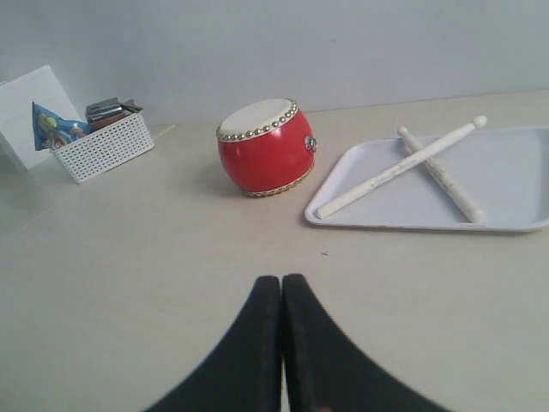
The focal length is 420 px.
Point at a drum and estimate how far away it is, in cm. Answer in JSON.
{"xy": [266, 141], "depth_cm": 56.6}
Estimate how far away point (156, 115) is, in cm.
119.8
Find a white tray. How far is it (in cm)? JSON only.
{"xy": [500, 166], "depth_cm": 48.1}
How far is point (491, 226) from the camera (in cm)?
40.1
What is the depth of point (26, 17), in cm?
126.8
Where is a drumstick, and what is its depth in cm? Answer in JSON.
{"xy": [455, 136], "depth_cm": 51.4}
